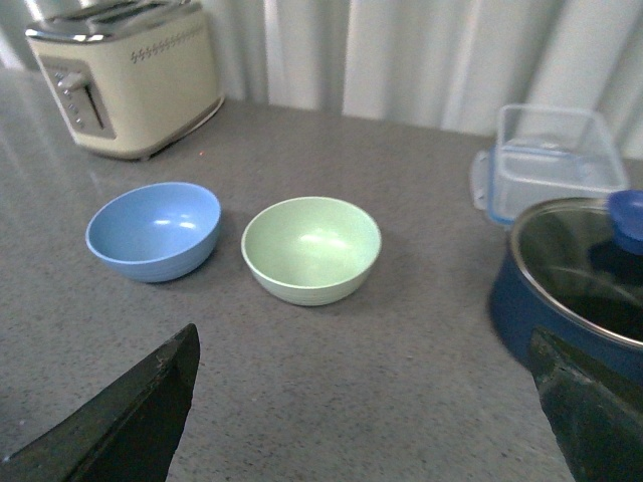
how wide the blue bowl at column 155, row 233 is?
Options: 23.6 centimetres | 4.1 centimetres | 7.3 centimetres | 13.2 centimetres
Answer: 13.2 centimetres
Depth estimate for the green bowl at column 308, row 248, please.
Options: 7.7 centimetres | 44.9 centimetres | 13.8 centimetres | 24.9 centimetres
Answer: 44.9 centimetres
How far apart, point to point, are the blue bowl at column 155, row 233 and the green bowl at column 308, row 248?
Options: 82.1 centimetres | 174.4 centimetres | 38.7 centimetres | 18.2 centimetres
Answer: 18.2 centimetres
